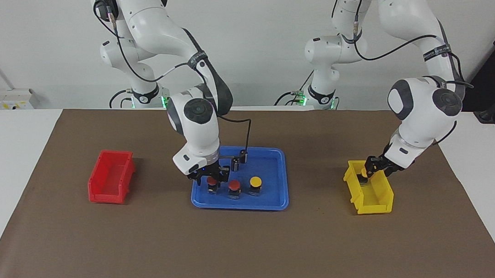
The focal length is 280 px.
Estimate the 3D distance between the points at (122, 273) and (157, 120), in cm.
63.0
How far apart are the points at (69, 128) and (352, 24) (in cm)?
116.6
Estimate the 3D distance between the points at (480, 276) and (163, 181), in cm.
105.6
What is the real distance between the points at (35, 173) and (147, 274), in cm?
58.7
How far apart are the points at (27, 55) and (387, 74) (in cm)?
227.0
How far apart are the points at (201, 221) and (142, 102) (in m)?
0.679
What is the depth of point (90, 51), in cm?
166.0
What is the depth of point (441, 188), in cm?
103.0
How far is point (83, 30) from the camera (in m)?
1.560
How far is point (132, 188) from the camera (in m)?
0.999
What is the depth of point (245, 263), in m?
0.860
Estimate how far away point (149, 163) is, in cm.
106.7
